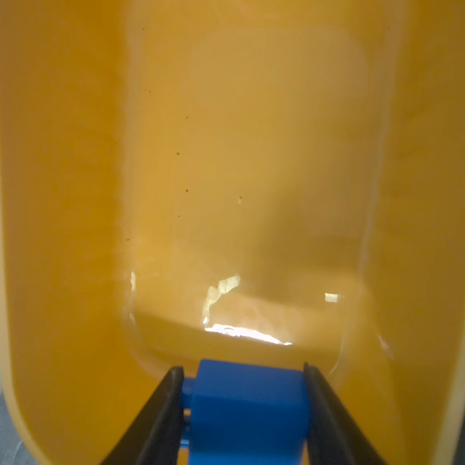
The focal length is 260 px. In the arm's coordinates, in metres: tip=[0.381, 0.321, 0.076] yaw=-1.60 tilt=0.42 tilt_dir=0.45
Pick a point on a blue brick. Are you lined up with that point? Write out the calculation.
Blue brick: at (248, 405)
Going straight down, the gripper lands at: (240, 381)
Offset right in the image ≈ 0.005 m
Offset up in the image ≈ 0.001 m
Image right, in the arm's axes = (cos(yaw), sin(yaw)) = (cos(-1.60), sin(-1.60)) = (-0.029, -1.000)
Image up, in the arm's axes = (-sin(yaw), cos(yaw)) = (1.000, -0.029)
Move = offset right × image right + offset up × image up = 0.005 × (-0.029, -1.000) + 0.001 × (1.000, -0.029) = (0.001, -0.005) m
Goal = tip + move = (0.381, 0.321) + (0.001, -0.005) = (0.382, 0.316) m
Length of the move = √(0.001² + (-0.005)²) = 0.005 m
Lined up (within 0.02 m)? 0.005 < 0.02, so yes
